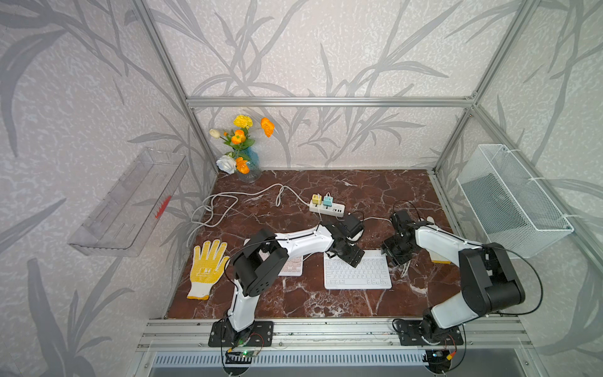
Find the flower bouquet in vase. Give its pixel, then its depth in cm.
(243, 161), 89.9 cm
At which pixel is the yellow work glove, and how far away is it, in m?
(207, 267), 0.887 m
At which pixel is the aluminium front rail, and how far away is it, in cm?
(160, 334), 76.5 cm
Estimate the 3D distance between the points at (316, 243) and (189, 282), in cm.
57.5
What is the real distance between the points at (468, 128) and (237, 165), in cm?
101.0
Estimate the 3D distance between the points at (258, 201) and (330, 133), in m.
0.474
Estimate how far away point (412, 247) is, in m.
0.748
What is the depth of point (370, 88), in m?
0.944
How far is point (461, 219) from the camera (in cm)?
108.8
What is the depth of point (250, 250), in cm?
51.5
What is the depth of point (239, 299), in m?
0.551
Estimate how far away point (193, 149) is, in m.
1.056
